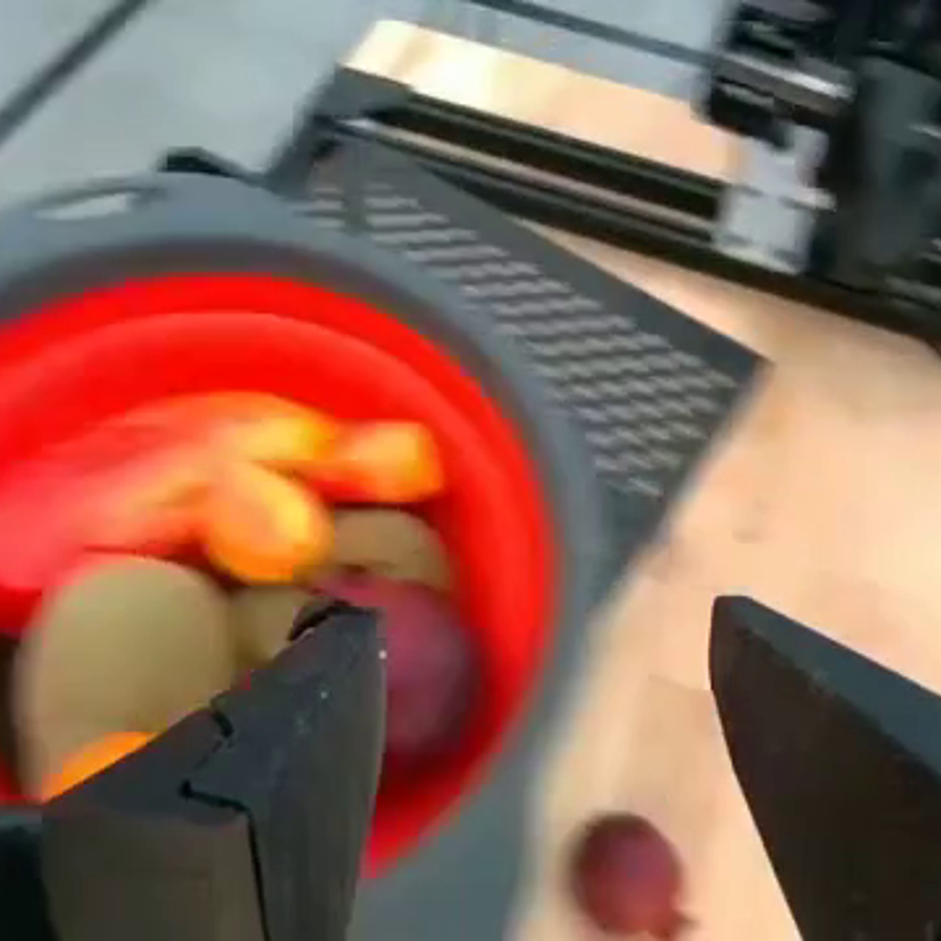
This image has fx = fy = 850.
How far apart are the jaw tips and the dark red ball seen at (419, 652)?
~7.7 cm
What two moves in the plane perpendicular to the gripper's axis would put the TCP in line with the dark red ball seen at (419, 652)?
left: 2.0 cm; down: 4.1 cm
